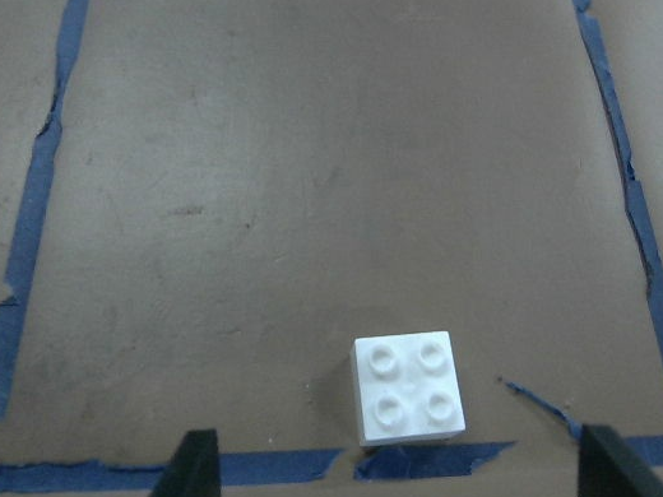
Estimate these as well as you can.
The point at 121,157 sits 23.9 centimetres from the camera.
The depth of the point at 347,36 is 26.9 centimetres.
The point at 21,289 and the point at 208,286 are 6.6 centimetres apart.
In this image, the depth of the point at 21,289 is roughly 21.6 centimetres.
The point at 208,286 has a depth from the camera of 22.0 centimetres.
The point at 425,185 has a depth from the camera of 24.0 centimetres.
